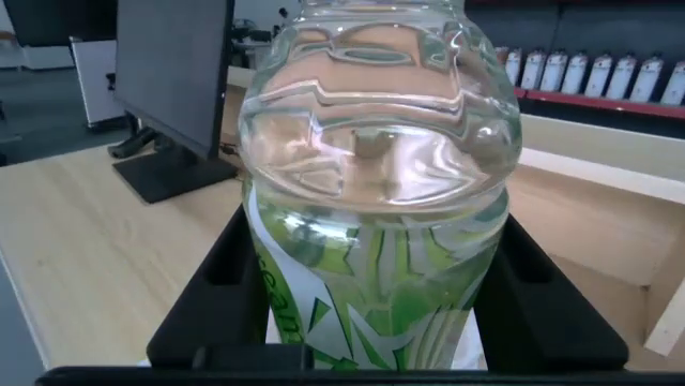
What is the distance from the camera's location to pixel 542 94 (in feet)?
5.38

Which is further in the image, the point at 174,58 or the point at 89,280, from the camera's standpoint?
the point at 174,58

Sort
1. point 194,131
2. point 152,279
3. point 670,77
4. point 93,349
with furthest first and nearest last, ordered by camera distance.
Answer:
point 670,77, point 194,131, point 152,279, point 93,349

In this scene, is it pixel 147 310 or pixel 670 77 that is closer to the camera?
pixel 147 310

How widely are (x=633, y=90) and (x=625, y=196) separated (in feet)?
4.99

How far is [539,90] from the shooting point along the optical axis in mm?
1651

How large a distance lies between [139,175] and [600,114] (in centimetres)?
191.0

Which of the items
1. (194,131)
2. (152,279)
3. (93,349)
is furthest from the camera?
(194,131)

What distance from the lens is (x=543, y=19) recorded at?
168.0cm

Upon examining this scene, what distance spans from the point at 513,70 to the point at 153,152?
1633 millimetres

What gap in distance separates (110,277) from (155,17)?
1.440 feet

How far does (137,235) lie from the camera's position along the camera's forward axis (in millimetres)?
485

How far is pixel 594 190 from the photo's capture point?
39.3cm

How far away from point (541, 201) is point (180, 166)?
2.031ft

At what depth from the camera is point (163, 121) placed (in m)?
0.60

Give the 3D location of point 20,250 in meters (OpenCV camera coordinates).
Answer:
(-0.419, 0.074, 0.454)

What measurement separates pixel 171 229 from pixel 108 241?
0.08 metres

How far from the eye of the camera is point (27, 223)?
20.14 inches

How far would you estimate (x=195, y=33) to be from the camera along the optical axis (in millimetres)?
482

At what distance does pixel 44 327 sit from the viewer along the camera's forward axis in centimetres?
34.4

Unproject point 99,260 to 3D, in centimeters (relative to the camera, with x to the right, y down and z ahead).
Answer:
(-30.4, 8.3, 43.5)

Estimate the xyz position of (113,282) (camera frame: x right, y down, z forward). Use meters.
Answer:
(-0.262, 0.102, 0.400)
